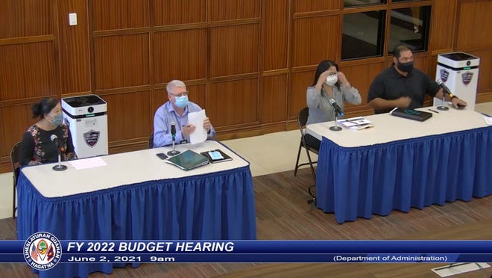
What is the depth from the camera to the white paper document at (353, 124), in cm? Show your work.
Edge pixels: (339, 125), (370, 121)
True span parallel to the image plane: about 30.3 cm
Span in the image = sqrt((370 - 339)^2 + (125 - 121)^2) = 31 px
Focal length: about 820 px
Depth = focal length * true span / span in the image = 820 * 30.3 / 31 = 801.5 cm
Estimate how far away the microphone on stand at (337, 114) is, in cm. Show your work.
Edge pixels: (333, 98), (333, 131)
True span parallel to the image plane: about 30.0 cm
Span in the image = 131 - 98 = 33 px
Depth = focal length * true span / span in the image = 820 * 30.0 / 33 = 745.5 cm
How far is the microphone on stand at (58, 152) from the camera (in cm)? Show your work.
Edge pixels: (53, 134), (60, 171)
True span parallel to the image plane: about 29.8 cm
Span in the image = sqrt((60 - 53)^2 + (171 - 134)^2) = 38 px
Depth = focal length * true span / span in the image = 820 * 29.8 / 38 = 643.1 cm
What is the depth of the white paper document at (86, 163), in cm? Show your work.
Edge pixels: (71, 165), (104, 160)
True span parallel to the image plane: about 27.4 cm
Span in the image = sqrt((104 - 71)^2 + (165 - 160)^2) = 33 px
Depth = focal length * true span / span in the image = 820 * 27.4 / 33 = 680.8 cm
